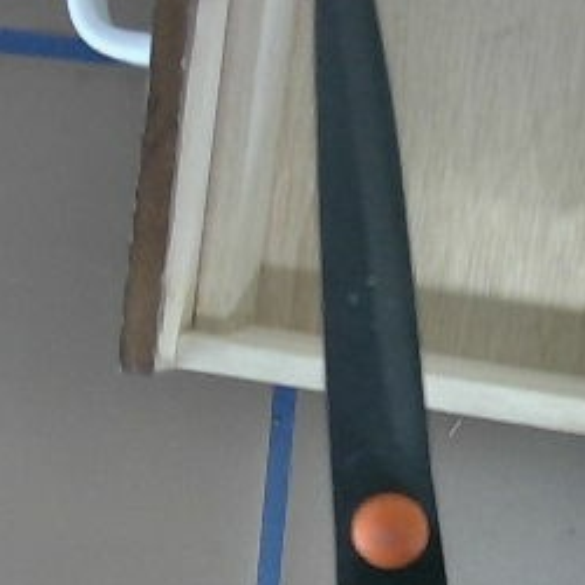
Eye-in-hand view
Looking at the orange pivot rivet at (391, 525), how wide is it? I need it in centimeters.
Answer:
1.1 cm
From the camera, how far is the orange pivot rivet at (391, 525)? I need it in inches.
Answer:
5.8 in
